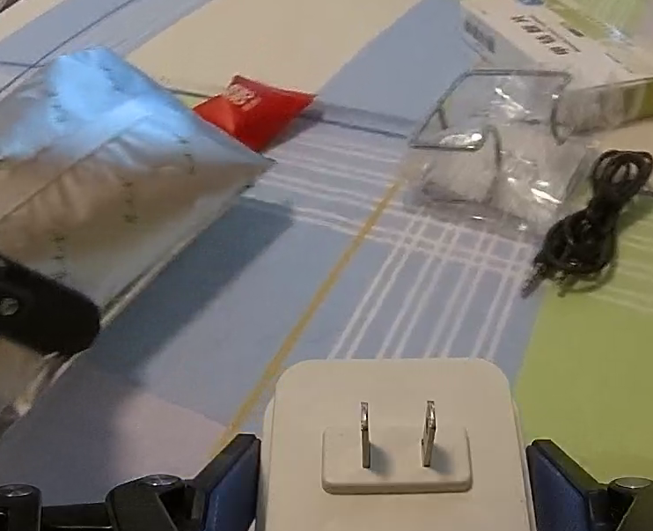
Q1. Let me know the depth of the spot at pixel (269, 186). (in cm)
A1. 28.8 centimetres.

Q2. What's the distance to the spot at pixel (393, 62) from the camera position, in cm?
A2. I'd estimate 36.4 centimetres.

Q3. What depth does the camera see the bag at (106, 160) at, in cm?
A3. About 19.6 centimetres from the camera.

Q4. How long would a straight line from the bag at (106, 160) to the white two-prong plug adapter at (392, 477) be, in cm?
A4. Roughly 13.5 centimetres.

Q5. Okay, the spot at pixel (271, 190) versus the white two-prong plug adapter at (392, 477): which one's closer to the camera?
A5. That would be the white two-prong plug adapter at (392, 477).

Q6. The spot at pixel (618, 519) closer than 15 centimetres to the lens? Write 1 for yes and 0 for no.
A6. 1

